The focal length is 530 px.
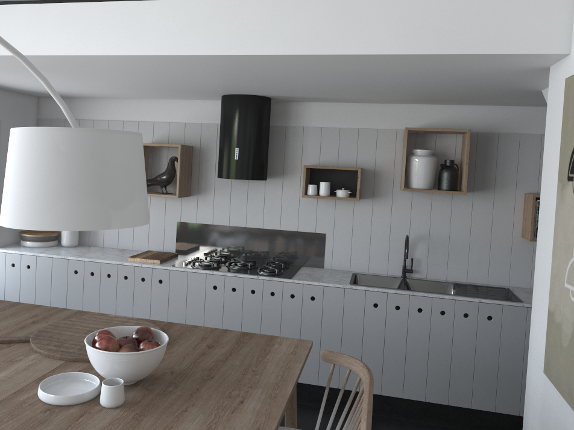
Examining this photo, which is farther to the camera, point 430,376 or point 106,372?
point 430,376

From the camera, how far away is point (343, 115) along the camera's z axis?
4446mm

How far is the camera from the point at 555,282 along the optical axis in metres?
2.24

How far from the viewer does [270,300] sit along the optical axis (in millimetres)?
4088

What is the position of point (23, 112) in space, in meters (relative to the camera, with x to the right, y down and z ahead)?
(-2.45, -0.95, 4.75)

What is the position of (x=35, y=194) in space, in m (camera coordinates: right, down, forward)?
(-0.70, -0.06, 1.44)

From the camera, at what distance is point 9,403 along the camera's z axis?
1.79m

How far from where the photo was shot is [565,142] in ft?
7.21

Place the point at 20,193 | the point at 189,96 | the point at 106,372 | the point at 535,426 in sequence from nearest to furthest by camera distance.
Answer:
the point at 20,193, the point at 106,372, the point at 535,426, the point at 189,96

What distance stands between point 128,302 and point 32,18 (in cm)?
234

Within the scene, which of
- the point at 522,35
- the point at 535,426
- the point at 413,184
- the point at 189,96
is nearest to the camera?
the point at 522,35

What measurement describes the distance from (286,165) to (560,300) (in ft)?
8.93

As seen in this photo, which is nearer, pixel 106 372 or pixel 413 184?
pixel 106 372

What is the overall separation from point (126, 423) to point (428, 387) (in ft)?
8.96

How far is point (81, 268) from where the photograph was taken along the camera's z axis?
4361mm

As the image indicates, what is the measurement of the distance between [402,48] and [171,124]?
8.95 feet

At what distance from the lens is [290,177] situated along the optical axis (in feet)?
15.0

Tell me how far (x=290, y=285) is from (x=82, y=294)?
5.79 feet

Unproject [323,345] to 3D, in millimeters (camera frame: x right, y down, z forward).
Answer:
(269, 970, 4045)

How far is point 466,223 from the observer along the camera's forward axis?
14.2ft

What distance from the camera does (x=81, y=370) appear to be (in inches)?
83.1

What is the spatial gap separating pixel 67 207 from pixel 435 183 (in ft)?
11.3
